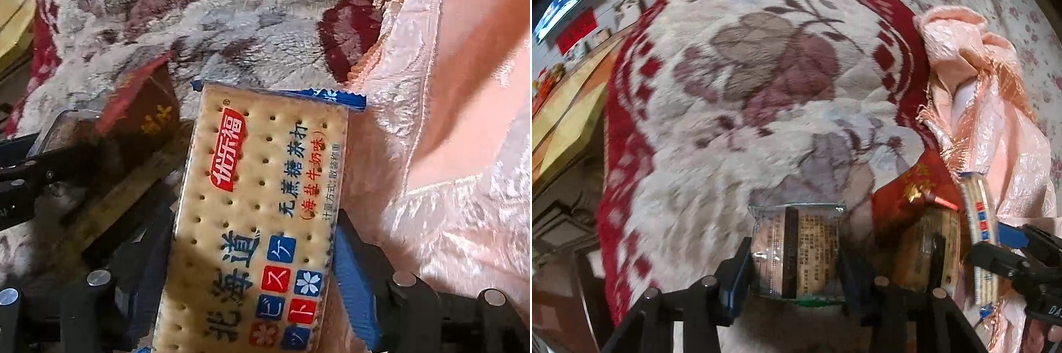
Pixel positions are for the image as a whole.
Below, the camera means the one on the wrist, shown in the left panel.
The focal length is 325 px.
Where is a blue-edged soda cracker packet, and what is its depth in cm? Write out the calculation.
Position in the image: (254, 232)
Opposite edges: (175, 223), (332, 253)
Size in the image = √((332 - 175)² + (253 - 223)²) = 160 px
True size ≈ 5.3 cm
Depth = focal length × true size / size in the image = 325 × 5.3 / 160 = 10.8 cm
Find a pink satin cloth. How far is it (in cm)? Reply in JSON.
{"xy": [517, 58], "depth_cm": 9.6}
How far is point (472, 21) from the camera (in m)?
0.097
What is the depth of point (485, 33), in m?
0.097
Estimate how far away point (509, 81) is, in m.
0.098
